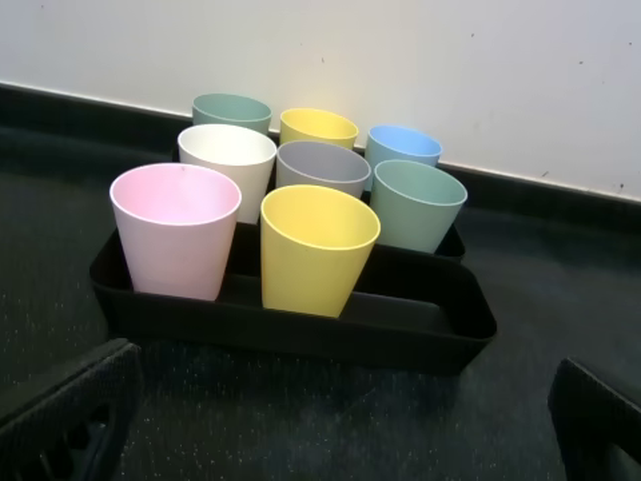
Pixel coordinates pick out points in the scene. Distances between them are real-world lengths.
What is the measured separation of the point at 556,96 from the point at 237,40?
35.8cm

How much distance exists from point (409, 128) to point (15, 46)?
0.423 m

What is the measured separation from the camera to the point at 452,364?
0.289 meters

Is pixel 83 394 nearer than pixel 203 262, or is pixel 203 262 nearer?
pixel 83 394

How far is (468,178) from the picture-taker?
0.523 meters

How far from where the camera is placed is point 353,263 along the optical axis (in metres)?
0.263

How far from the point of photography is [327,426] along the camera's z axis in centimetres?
25.1

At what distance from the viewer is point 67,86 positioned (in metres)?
0.461

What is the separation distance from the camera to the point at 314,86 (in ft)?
1.544

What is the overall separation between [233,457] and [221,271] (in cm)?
11.5

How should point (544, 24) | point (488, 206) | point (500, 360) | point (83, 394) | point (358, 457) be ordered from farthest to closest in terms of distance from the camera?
1. point (488, 206)
2. point (544, 24)
3. point (500, 360)
4. point (358, 457)
5. point (83, 394)

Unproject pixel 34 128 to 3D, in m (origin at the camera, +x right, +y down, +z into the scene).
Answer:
(-0.311, -0.121, 0.469)

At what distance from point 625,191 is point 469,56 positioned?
28.9cm

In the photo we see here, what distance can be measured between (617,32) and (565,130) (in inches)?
4.26

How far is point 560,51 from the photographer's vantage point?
18.06 inches

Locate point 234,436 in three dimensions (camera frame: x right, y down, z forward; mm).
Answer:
(-47, 107, 235)

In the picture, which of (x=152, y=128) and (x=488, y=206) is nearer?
(x=152, y=128)

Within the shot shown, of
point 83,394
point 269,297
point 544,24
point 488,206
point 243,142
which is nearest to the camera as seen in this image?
point 83,394

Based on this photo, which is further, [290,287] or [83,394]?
[290,287]

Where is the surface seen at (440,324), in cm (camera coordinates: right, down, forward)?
(9.6, 6.7, 34.5)

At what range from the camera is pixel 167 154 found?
1.598ft

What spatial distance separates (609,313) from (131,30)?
547 millimetres

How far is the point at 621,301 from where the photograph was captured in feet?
1.421
